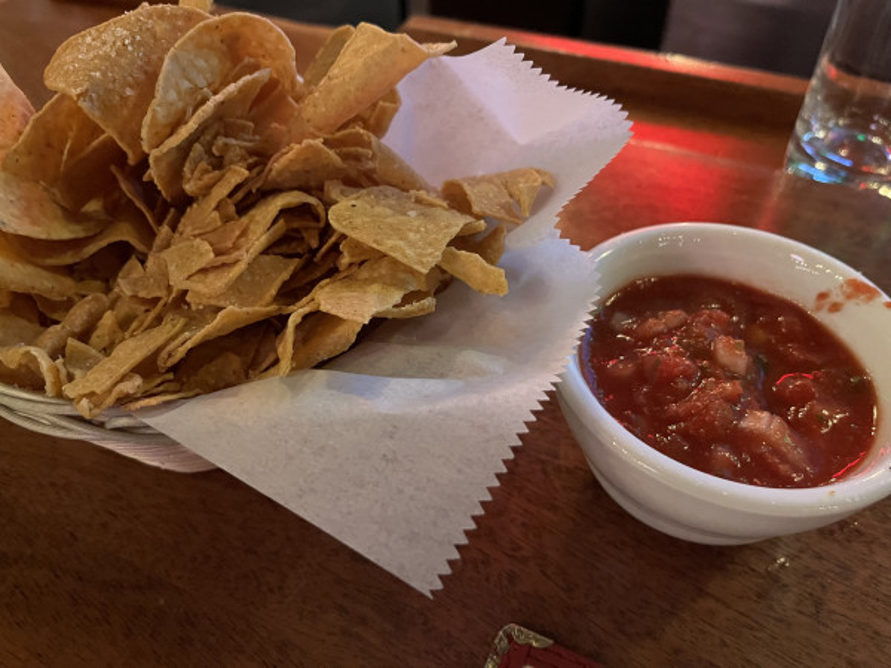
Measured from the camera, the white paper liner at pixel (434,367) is forty-one centimetres away.
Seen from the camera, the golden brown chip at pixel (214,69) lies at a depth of forty-three centimetres.
